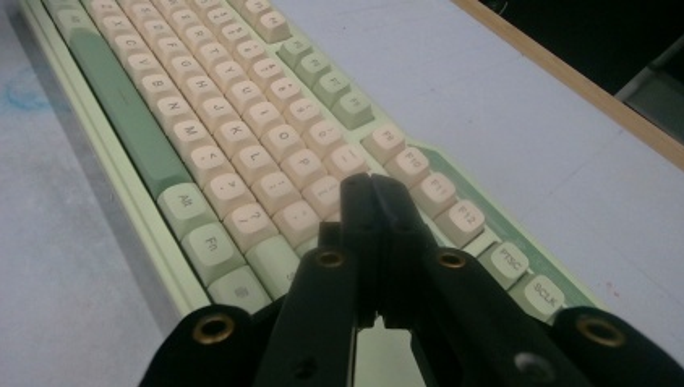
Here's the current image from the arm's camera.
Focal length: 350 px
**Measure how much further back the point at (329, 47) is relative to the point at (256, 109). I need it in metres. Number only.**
0.108

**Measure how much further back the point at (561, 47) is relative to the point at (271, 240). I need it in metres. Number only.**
1.353

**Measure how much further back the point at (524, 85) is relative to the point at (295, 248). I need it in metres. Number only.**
0.184

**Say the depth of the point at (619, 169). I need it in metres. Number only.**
0.286

